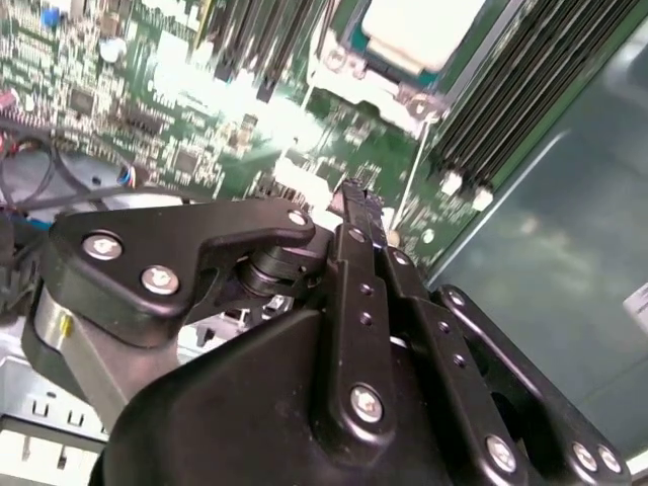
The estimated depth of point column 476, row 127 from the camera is 20.3 cm.
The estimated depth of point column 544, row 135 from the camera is 20.8 cm.
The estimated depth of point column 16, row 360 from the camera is 19.8 cm.
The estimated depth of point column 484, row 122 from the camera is 20.2 cm.
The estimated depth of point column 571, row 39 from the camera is 18.1 cm.
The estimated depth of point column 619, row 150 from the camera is 16.5 cm.
